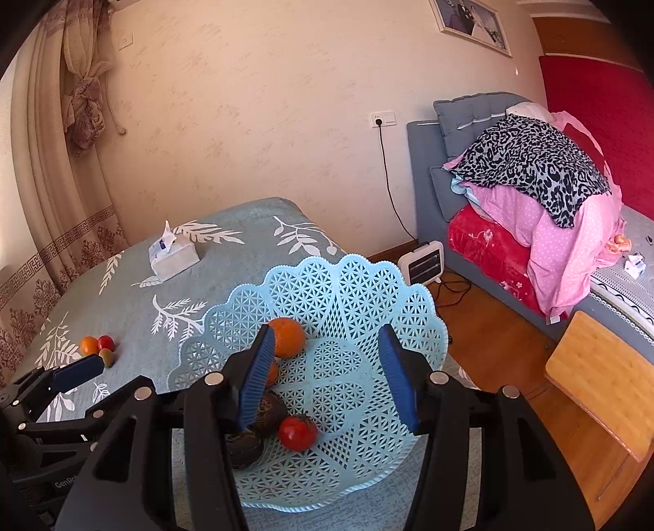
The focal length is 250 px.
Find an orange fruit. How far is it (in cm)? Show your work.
Position in the image: (289, 334)
Edge pixels: (283, 317), (292, 356)
Size in the image = sqrt((292 - 283)**2 + (356 - 317)**2) = 40 px
Real size ~ 3.6 cm
Distance = focal length * real size / size in the image = 250 * 3.6 / 40 = 22.5 cm
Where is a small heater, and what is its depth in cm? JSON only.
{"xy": [421, 266], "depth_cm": 128.3}
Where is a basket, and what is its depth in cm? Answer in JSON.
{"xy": [341, 303], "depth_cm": 23.8}
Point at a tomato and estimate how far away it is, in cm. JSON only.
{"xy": [298, 430], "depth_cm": 14.2}
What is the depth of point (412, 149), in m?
1.358
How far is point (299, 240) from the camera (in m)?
0.423
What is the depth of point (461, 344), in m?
0.993
